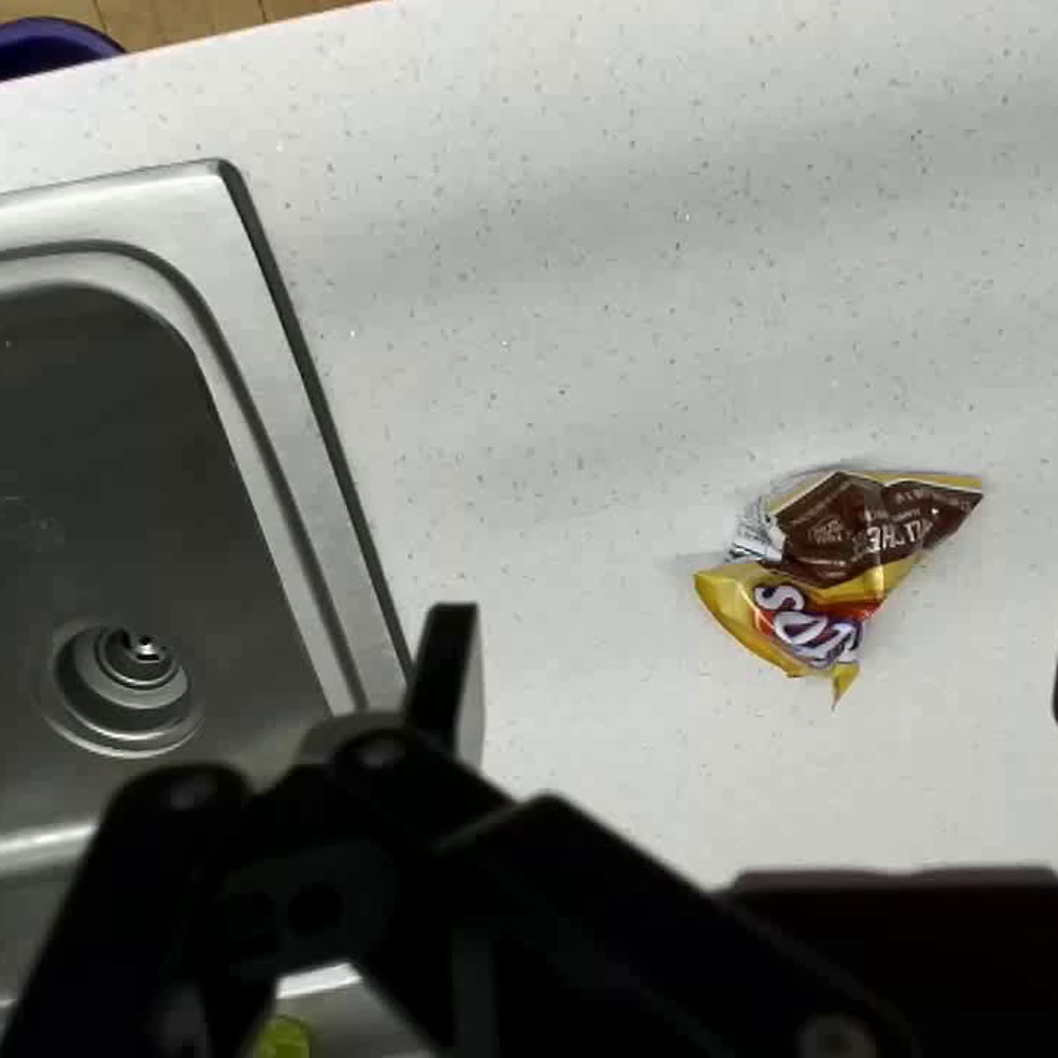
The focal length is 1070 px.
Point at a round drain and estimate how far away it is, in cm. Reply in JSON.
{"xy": [130, 717], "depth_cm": 74.6}
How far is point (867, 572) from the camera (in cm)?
47.3
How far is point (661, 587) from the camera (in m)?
0.54
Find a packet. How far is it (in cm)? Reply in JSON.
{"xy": [835, 534], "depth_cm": 47.3}
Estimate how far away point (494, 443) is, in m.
0.50
